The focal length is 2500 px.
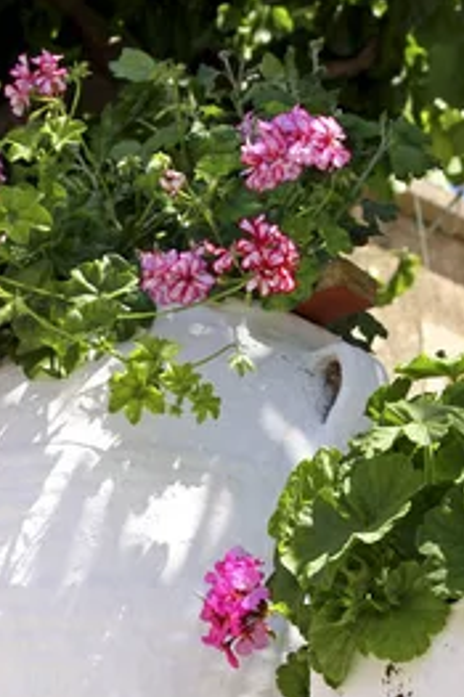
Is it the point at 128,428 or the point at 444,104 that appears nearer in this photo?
the point at 128,428

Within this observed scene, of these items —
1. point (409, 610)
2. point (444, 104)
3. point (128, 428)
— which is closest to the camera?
point (409, 610)

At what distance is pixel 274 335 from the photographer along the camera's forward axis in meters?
3.14

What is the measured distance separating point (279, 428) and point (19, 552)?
37cm

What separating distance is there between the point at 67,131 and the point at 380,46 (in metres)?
1.84

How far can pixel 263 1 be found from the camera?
5010mm

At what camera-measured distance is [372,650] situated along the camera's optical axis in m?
2.52

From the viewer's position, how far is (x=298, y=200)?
312 cm

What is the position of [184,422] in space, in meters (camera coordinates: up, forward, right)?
(-0.09, 3.00, -0.06)

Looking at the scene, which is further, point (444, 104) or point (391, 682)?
point (444, 104)

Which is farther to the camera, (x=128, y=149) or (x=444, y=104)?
(x=444, y=104)

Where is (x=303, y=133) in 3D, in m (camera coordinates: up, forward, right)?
(0.26, 3.04, 0.09)

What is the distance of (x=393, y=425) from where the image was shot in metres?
2.72

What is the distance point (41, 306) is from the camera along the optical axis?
306 centimetres

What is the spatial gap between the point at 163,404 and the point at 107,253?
0.95ft

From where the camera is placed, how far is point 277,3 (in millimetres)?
5023

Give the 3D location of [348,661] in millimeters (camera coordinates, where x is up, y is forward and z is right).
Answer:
(-322, 2569, 121)

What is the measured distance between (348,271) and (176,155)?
0.92 ft

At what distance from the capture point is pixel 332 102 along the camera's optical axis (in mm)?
3312

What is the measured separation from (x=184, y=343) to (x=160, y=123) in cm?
44

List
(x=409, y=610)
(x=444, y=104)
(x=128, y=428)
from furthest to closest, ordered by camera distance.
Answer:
1. (x=444, y=104)
2. (x=128, y=428)
3. (x=409, y=610)

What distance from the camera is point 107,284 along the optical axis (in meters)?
3.05

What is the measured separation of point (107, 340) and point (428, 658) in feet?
2.22
